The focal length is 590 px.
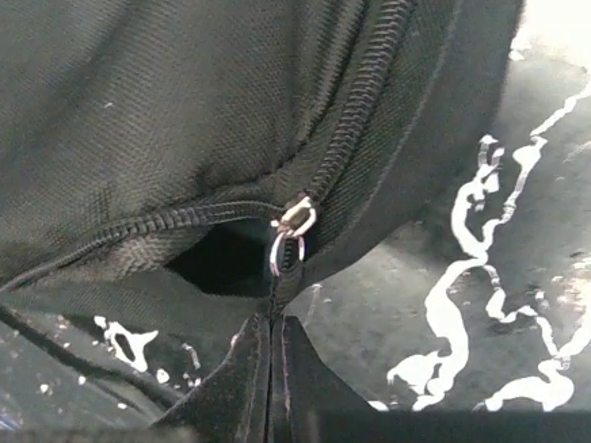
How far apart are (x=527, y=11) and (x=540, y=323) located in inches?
4.40

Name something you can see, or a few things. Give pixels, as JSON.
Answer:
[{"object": "silver slider ring", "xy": [294, 218]}]

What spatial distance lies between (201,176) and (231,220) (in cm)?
1.4

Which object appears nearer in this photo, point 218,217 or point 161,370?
point 218,217

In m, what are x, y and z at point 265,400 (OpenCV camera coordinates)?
(-0.005, 0.028, 0.090)

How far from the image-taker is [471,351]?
0.234 m

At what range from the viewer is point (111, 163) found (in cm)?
15.1

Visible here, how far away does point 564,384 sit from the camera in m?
0.224

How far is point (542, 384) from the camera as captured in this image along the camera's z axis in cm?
22.7

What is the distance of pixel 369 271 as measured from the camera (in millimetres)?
240

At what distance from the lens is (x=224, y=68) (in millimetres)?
146

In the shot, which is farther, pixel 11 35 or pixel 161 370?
pixel 161 370

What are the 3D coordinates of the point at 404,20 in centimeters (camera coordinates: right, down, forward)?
(2.5, -4.7, 14.0)

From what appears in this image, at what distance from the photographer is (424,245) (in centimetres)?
23.1

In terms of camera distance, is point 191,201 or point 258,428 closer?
point 258,428

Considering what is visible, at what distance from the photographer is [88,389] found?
31.6cm

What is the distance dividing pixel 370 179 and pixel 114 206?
0.066m

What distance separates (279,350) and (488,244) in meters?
0.134
